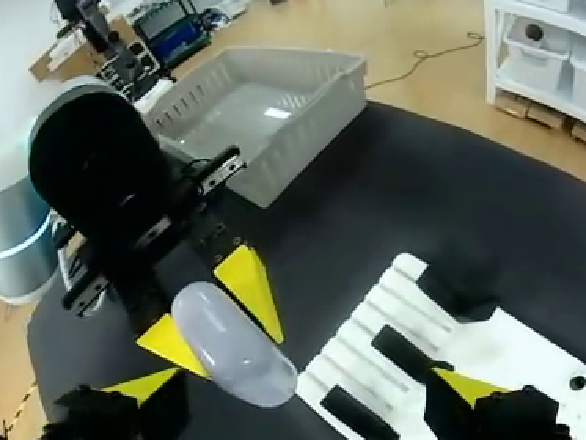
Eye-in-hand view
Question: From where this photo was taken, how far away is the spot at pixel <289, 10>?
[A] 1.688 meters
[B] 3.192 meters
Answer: [B]

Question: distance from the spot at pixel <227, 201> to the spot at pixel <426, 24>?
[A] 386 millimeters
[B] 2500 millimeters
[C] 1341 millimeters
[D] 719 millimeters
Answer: [B]

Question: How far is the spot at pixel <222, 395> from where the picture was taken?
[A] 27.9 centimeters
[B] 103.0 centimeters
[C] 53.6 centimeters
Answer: [A]

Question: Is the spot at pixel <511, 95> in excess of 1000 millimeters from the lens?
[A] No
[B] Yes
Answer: [B]

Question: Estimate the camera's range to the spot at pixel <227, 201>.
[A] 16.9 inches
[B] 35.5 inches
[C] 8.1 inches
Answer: [A]

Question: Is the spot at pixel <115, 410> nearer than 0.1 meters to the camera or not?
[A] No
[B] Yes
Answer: [B]

